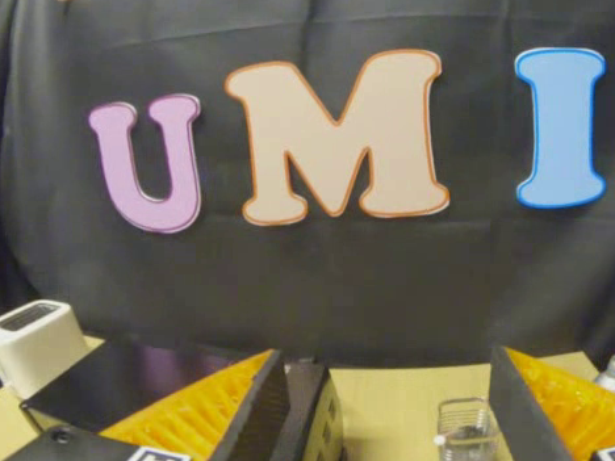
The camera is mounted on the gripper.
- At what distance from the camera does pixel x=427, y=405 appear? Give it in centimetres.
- 65.1 cm or so.
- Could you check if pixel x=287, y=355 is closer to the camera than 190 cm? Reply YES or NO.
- YES
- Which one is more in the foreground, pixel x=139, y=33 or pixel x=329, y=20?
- Pixel x=329, y=20 is nearer the lens.
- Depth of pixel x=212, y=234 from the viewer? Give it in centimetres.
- Around 80.7 cm.
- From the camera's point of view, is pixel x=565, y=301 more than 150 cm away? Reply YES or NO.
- NO
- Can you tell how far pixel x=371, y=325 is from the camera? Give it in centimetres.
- The camera is 78.3 cm from pixel x=371, y=325.
